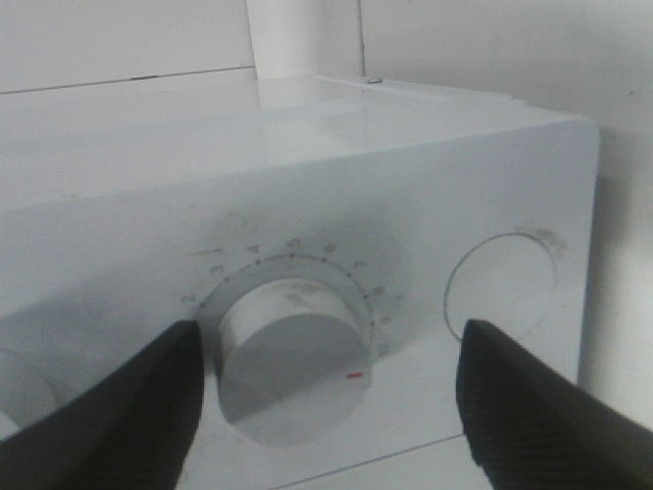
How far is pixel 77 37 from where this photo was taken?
792 millimetres

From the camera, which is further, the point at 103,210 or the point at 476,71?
the point at 476,71

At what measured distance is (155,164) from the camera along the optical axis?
13.3 cm

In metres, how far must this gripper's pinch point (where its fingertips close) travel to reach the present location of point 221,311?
0.029

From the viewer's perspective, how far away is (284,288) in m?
0.123

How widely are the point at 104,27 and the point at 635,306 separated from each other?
2.774 ft

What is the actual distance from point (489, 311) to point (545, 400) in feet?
0.209

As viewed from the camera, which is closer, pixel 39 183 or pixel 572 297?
pixel 39 183

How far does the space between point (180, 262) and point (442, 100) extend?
131 mm

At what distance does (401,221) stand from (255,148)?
0.148ft

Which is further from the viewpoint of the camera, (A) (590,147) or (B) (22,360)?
(A) (590,147)

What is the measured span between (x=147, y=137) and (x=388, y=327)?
105mm

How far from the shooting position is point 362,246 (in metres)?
0.131

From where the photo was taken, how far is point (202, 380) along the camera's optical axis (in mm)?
127

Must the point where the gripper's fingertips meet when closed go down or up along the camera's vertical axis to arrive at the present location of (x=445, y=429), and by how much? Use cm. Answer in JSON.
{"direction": "down", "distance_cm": 3.1}

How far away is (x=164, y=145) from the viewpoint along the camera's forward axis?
0.522 ft

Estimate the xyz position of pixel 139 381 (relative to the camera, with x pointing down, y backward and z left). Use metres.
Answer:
(0.026, -0.088, 0.032)

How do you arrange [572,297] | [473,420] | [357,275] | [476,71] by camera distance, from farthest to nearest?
[476,71]
[572,297]
[357,275]
[473,420]

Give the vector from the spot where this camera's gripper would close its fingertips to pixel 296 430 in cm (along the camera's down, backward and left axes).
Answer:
(1.8, -0.4, 0.8)

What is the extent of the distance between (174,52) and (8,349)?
0.808 meters

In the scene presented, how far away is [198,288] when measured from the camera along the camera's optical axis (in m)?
0.123

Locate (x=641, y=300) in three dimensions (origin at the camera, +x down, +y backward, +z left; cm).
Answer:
(2.2, -15.5, -9.5)

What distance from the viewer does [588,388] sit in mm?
184

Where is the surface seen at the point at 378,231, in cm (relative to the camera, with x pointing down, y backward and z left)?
(0.1, -13.0, -1.3)

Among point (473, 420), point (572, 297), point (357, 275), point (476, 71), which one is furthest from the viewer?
point (476, 71)

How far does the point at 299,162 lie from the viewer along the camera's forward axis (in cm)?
12.1

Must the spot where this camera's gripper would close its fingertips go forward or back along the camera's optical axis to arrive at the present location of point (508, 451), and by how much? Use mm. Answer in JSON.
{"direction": "back", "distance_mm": 25}
